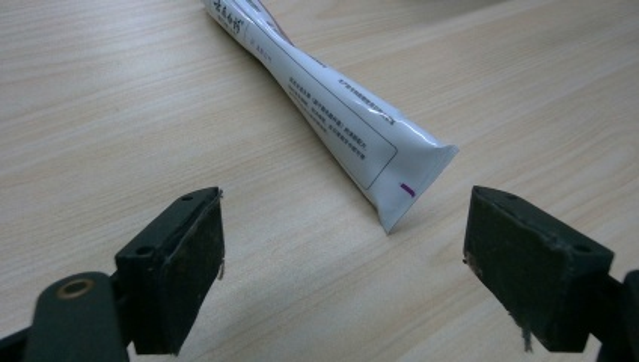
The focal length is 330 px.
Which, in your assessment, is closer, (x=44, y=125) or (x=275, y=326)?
(x=275, y=326)

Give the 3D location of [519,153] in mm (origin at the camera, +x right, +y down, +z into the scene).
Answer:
(111, -16, 181)

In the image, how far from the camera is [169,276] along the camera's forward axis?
6.4cm

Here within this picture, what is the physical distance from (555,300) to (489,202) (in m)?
0.027

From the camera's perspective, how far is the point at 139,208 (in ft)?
0.460

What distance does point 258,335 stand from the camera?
120mm

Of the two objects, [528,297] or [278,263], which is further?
[278,263]

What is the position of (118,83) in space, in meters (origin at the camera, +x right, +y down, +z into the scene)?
(-0.110, -0.053, 0.177)

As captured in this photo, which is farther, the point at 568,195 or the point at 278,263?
the point at 568,195

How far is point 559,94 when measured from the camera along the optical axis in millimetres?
213

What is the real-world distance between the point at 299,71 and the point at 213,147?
0.183ft

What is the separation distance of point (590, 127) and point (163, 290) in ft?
0.801

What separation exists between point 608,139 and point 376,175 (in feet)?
0.521

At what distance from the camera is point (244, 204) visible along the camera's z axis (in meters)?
0.147

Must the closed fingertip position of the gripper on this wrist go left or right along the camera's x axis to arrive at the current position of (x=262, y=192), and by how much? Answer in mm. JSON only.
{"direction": "left", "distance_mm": 36}

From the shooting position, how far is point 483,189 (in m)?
0.092

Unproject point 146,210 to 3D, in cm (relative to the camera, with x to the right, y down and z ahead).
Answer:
(-7.4, 1.3, 14.0)

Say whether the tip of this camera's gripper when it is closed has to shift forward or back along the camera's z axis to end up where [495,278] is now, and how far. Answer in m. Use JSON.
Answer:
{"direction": "back", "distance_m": 0.029}

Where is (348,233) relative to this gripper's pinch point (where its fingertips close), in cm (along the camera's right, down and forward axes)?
(0.3, 1.5, 3.2)

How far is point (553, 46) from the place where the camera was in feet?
0.796

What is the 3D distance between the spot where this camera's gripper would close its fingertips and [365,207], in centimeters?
4.2

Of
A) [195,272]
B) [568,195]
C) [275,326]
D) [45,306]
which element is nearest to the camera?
[45,306]

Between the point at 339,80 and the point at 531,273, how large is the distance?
10.7 cm

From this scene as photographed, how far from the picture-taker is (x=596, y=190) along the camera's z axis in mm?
173

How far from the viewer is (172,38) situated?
20.2 centimetres

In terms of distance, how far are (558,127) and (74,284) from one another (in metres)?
0.239

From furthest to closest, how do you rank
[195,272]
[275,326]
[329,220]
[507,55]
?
[507,55], [329,220], [275,326], [195,272]
